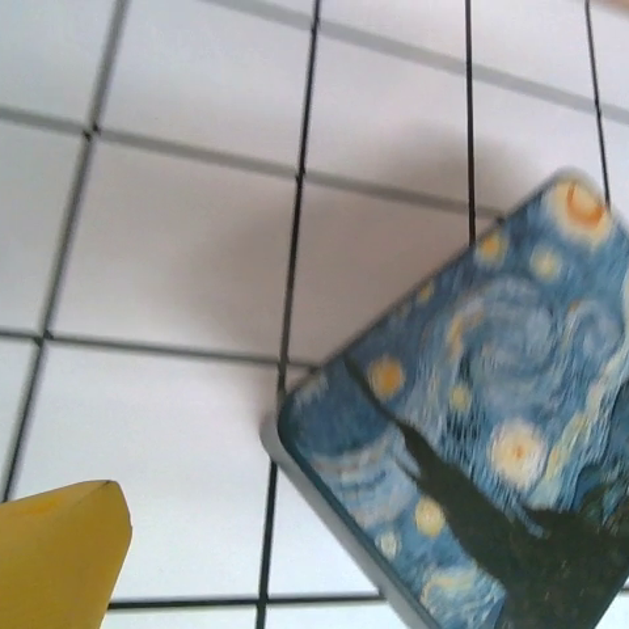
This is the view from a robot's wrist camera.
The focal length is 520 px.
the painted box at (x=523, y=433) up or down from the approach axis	down
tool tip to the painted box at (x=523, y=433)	106 mm
